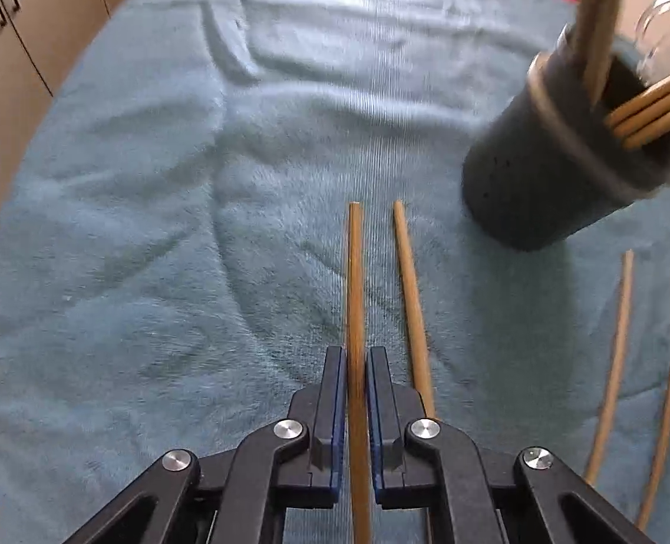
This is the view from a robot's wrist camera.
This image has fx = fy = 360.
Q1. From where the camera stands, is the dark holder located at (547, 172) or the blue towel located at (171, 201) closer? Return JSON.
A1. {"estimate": "dark holder"}

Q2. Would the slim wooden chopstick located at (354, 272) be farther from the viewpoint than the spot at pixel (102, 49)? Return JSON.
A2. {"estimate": false}

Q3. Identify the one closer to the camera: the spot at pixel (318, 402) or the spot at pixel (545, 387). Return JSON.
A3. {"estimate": "spot at pixel (318, 402)"}

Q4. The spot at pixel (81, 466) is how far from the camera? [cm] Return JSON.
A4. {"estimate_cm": 12.3}

